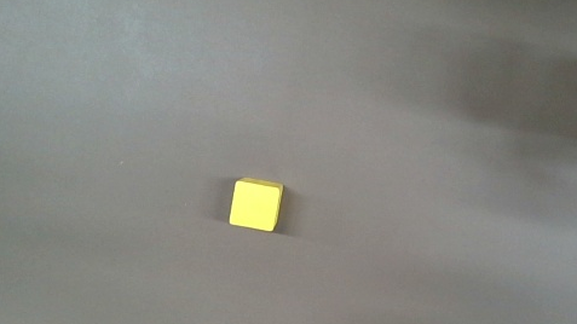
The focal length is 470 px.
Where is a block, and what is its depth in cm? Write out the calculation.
Location: (257, 197)
Edges: (232, 199), (278, 208)
Apparent size = sqrt((278 - 232)^2 + (208 - 199)^2) = 47 px
Actual size: about 5.2 cm
Distance from the camera = focal length * actual size / apparent size = 470 * 5.2 / 47 = 52.0 cm
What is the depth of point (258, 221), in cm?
52.0
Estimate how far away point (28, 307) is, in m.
0.591
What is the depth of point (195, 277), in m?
0.582
